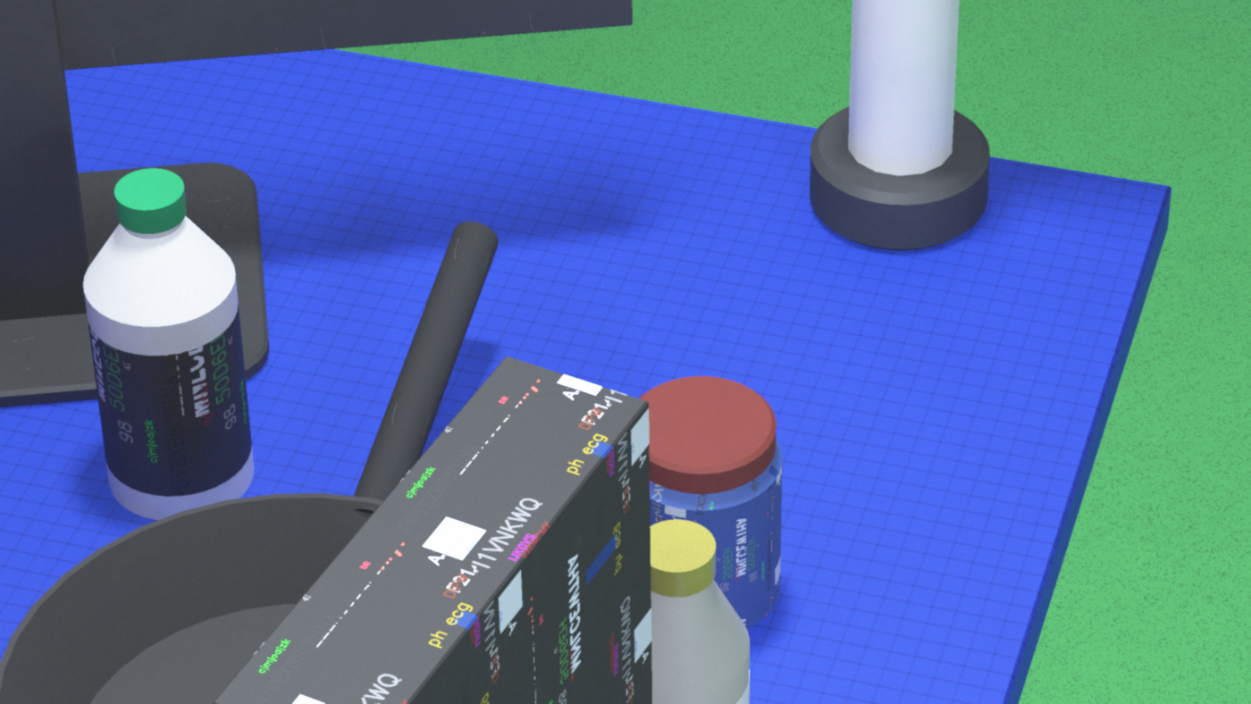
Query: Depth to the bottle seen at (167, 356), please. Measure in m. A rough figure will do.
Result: 1.7
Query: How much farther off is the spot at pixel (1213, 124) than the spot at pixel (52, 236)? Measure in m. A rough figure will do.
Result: 1.2
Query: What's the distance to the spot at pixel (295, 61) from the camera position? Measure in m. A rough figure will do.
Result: 2.0
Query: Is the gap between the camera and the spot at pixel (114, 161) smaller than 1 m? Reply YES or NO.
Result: NO
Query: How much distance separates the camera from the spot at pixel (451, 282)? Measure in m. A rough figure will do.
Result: 1.8
